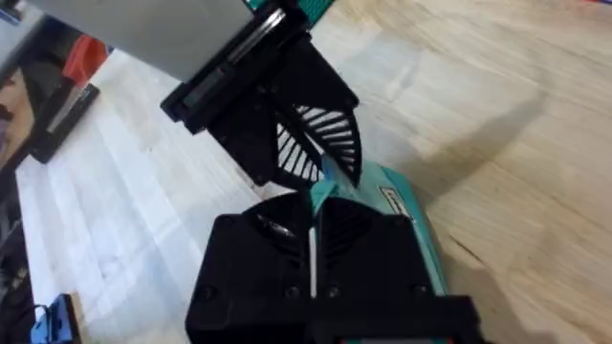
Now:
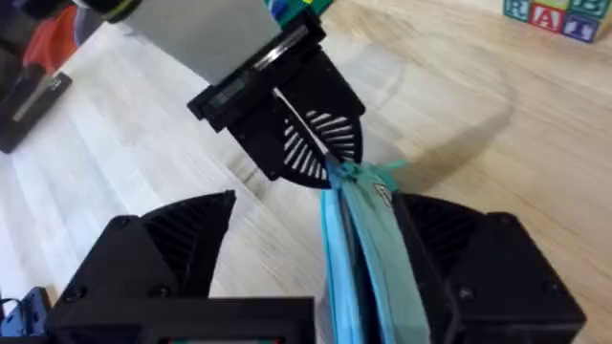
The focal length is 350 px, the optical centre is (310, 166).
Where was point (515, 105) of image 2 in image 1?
[547, 89]
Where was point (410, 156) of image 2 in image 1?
[425, 153]
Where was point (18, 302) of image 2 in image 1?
[46, 308]
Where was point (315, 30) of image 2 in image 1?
[291, 12]
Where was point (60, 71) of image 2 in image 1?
[89, 82]
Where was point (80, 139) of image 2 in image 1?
[104, 148]
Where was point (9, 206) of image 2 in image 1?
[43, 214]
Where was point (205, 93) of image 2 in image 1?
[176, 91]
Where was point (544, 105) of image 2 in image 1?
[583, 87]
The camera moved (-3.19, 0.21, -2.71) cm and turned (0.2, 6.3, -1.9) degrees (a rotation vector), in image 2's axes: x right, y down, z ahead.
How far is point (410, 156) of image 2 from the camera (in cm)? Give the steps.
Match in image 1: (425, 153)
Lens distortion: small
Without the rotation = (425, 153) rotated by (-0.2, -6.3, 1.9) degrees = (384, 158)
Parallax in x = 384 − 410 = -26 px
Pixels from centre = 384 − 310 = 74 px
Depth = (focal length × move right − pixels from centre × move ahead) / parallax = (350 × (-3.19) − 74 × (-2.71)) / (-26) = (-1116.5 − (-200.54)) / (-26) = -915.96 / (-26) = 35.2 cm
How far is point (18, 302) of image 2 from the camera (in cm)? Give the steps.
Match in image 1: (46, 308)
Lens distortion: small
Without the rotation = (46, 308) rotated by (-0.2, -6.3, 1.9) degrees = (-26, 313)
Parallax in x = -26 − 18 = -44 px
Pixels from centre = -26 − 310 = -336 px
Depth = (focal length × move right − pixels from centre × move ahead) / parallax = (350 × (-3.19) − (-336) × (-2.71)) / (-44) = (-1116.5 − 910.56) / (-44) = -2027.06 / (-44) = 46.1 cm
